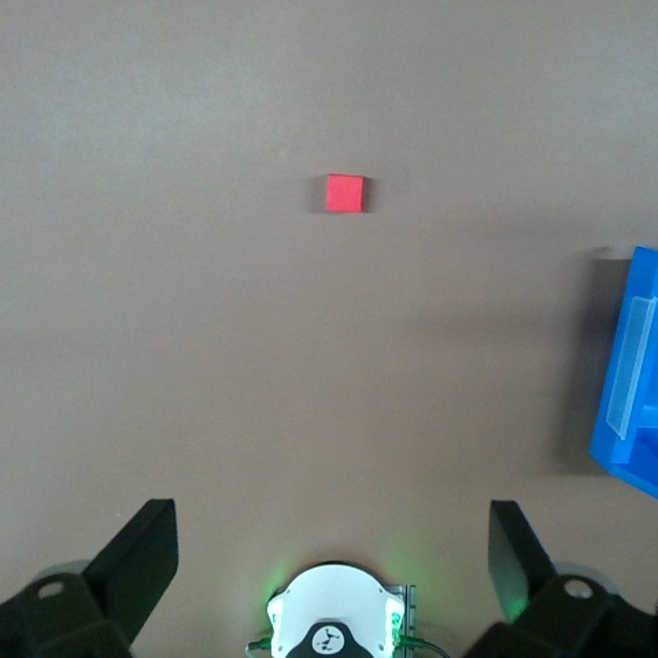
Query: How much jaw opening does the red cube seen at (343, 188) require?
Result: The red cube seen at (343, 188): about 3.6 centimeters.
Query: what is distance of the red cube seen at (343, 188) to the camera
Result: 53.1 centimeters from the camera.
